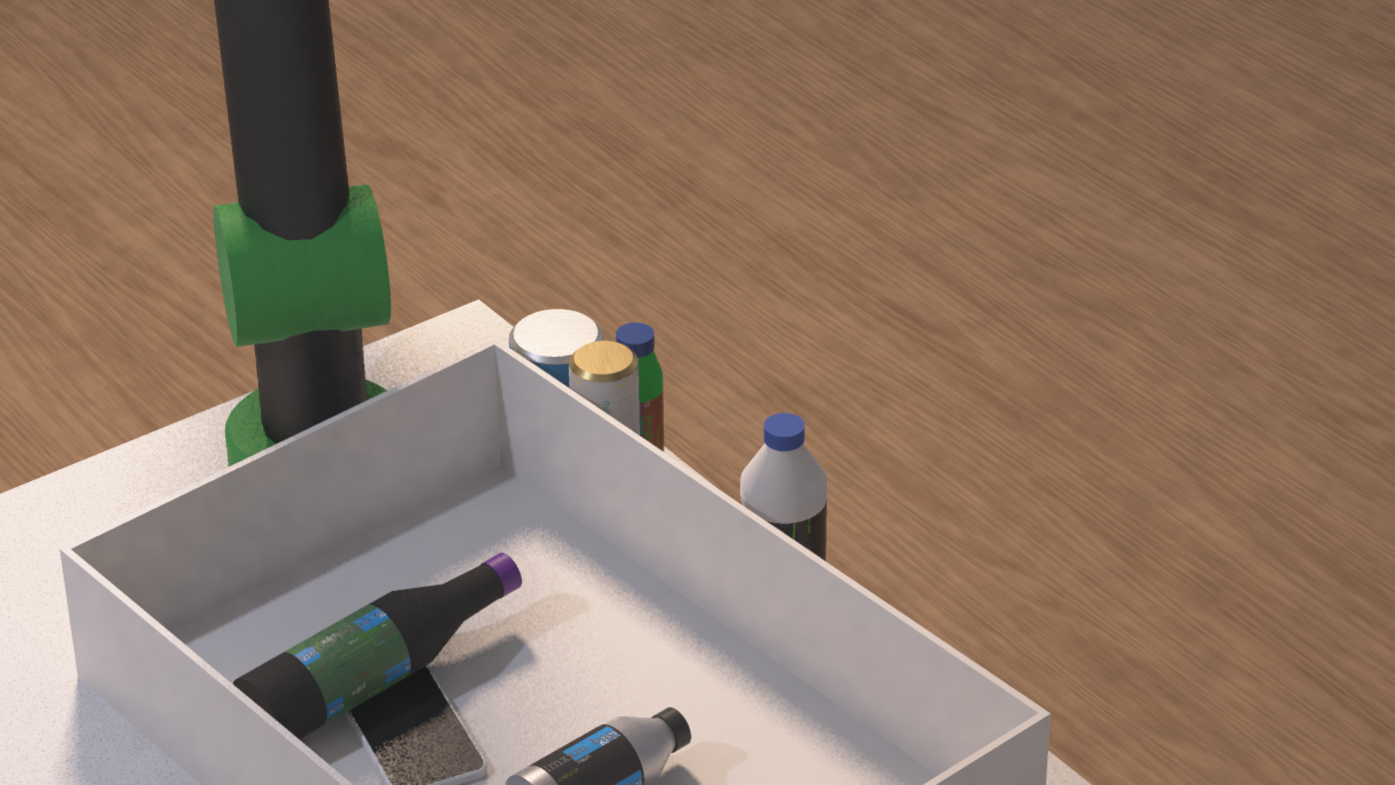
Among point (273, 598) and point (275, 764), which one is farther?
point (273, 598)

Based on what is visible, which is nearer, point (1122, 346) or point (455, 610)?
point (455, 610)

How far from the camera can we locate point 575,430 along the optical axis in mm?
2703

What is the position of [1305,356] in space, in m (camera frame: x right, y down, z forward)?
(0.773, -0.046, 4.494)

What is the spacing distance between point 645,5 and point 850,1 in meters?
0.30

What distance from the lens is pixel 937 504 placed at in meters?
4.24

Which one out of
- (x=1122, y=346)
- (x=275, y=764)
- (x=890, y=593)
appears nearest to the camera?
(x=275, y=764)

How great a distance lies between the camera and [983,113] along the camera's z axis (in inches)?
196.50

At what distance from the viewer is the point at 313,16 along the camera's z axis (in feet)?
8.60

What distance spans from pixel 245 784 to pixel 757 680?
0.39 m

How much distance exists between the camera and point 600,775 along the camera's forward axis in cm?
244.0

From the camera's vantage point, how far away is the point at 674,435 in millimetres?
4363

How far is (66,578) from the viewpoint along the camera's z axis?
2550 millimetres

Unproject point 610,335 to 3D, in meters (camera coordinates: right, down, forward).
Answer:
(-0.112, -0.074, 4.544)

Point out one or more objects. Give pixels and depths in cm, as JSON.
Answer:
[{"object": "phone", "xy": [417, 734], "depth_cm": 253.5}]

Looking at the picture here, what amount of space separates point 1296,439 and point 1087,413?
258 millimetres

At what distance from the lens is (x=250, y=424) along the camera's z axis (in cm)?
280.6

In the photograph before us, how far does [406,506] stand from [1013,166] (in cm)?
225.1
